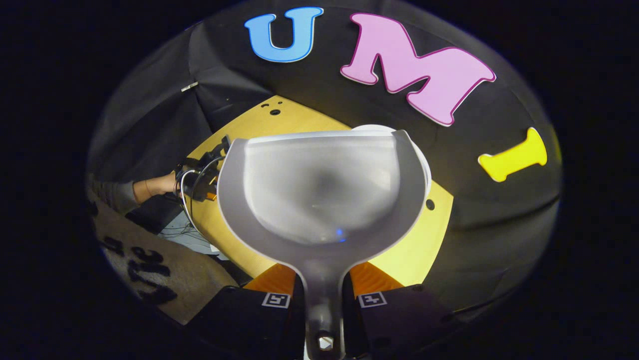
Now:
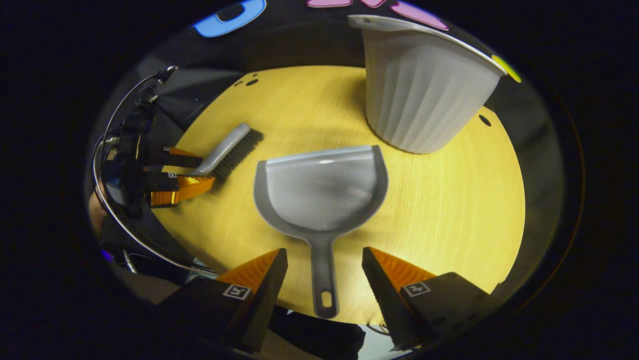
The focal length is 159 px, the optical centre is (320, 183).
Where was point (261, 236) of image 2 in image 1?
hidden
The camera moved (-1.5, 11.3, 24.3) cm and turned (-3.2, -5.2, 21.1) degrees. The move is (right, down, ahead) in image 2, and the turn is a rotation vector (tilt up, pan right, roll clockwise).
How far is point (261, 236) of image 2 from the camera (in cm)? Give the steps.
Same point in image 1: hidden, so can't triangulate
Estimated depth ≈ 23.3 cm
